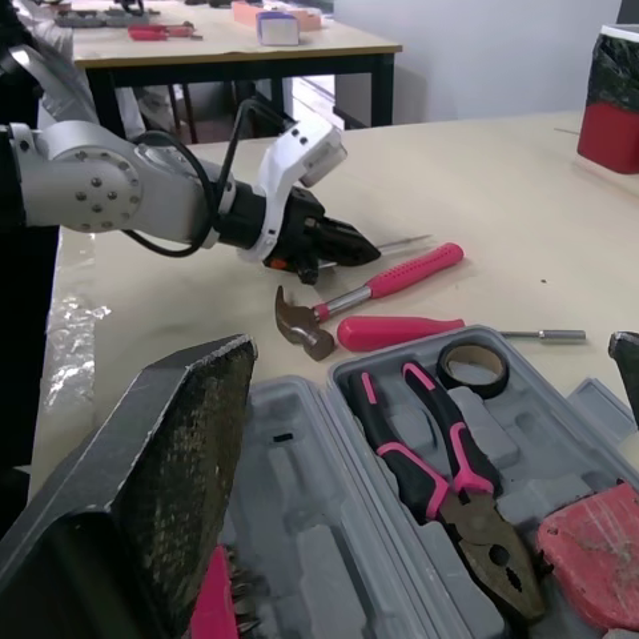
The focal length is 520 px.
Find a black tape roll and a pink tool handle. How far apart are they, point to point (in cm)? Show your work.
Black tape roll: at (461, 353), depth ≈ 32.7 cm
Pink tool handle: at (408, 273), depth ≈ 41.0 cm
Gap in the image plane ≈ 6.5 cm
Depth gap = 41.0 - 32.7 = 8.3 cm
Distance = √(gap in the image plane² + depth gap²) = √(6.5² + 8.3²) = 10.5 cm
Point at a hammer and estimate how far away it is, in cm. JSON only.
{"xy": [298, 322], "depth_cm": 36.0}
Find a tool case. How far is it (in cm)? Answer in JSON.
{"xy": [346, 565], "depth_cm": 22.1}
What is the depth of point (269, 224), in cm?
37.8
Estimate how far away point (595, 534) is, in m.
0.227
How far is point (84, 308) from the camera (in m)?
0.390
